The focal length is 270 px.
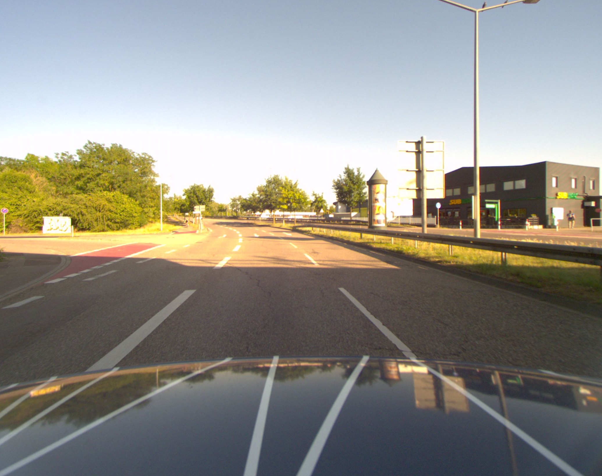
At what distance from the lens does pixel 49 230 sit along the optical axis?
97.3 feet

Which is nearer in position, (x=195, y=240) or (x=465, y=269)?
(x=465, y=269)

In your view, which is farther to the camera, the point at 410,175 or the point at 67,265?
the point at 410,175

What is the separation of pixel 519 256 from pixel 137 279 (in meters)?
9.82

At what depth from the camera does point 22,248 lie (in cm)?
1413

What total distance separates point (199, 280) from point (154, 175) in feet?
173

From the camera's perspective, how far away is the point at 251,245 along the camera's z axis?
1769 centimetres

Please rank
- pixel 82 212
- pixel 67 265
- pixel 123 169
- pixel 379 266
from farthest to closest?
pixel 123 169
pixel 82 212
pixel 67 265
pixel 379 266

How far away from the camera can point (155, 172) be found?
50.8 meters

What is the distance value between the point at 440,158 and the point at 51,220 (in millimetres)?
40861

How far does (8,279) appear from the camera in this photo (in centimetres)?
739

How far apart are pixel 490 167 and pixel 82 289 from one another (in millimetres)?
43597

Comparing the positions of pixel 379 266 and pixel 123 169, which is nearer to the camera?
pixel 379 266

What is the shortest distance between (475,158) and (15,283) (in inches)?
634

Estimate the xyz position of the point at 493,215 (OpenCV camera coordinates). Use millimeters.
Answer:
(24126, -2888, 36169)

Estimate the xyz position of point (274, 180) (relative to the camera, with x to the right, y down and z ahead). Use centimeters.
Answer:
(-546, -1123, 5135)

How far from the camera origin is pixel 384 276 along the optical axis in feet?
25.0

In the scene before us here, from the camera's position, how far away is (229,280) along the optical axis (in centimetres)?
748

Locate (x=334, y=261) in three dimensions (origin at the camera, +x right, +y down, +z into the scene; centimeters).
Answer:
(117, 87, 1025)

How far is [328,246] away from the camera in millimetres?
15646

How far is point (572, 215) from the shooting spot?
99.0ft

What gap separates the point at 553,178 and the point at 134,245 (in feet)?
142

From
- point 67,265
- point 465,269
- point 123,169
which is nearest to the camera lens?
point 465,269
